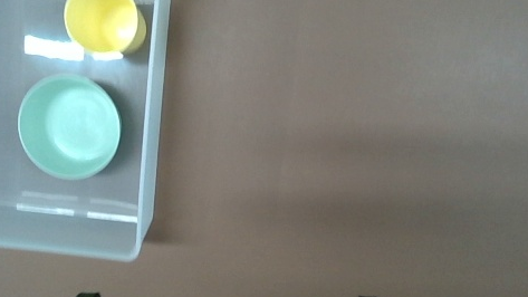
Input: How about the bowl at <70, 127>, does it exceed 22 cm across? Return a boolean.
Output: False
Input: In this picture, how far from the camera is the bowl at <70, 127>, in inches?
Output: The camera is 21.7 in from the bowl at <70, 127>.
